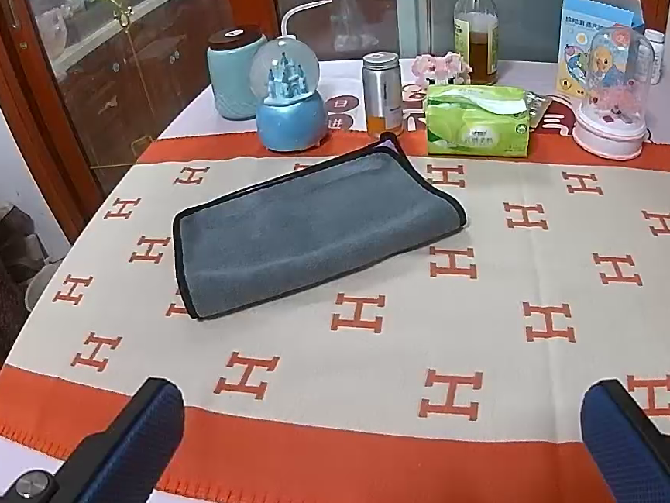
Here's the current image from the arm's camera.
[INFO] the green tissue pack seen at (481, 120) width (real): 13 centimeters
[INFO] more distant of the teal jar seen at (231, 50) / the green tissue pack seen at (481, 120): the teal jar
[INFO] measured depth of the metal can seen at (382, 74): 60 centimeters
